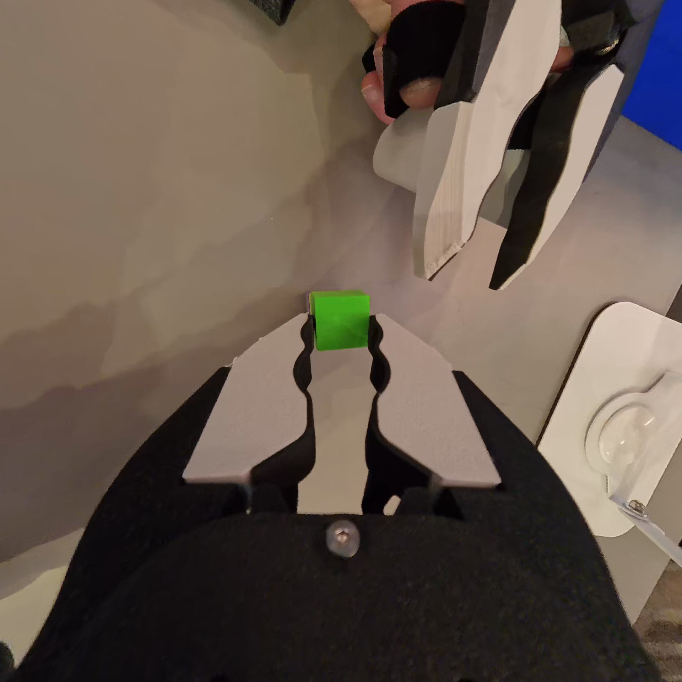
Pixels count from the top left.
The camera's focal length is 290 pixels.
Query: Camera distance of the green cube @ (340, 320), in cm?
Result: ~13.1 cm
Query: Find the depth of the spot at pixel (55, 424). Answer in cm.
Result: ~18.8 cm
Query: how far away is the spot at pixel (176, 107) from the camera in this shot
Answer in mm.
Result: ~166 mm
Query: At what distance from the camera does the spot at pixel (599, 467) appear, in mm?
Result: ~276 mm
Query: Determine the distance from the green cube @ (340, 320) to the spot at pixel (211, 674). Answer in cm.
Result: ~10.9 cm
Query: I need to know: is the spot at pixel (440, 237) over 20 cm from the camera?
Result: no
